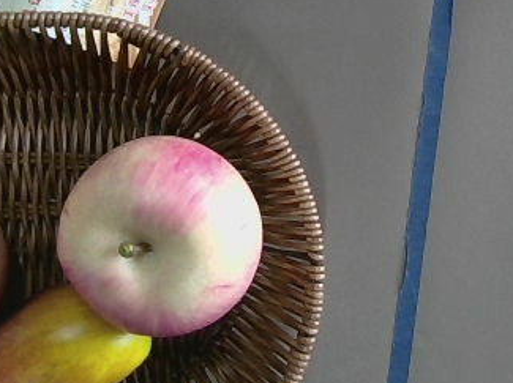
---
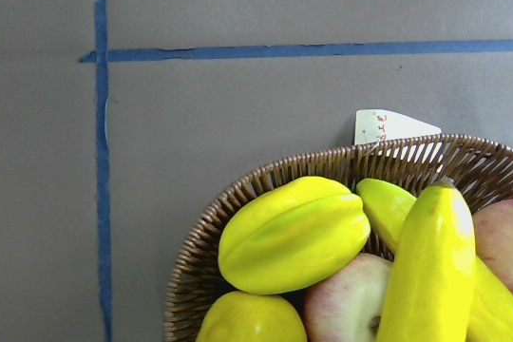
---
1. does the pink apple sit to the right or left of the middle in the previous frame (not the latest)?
left
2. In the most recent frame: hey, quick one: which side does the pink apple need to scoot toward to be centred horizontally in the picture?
left
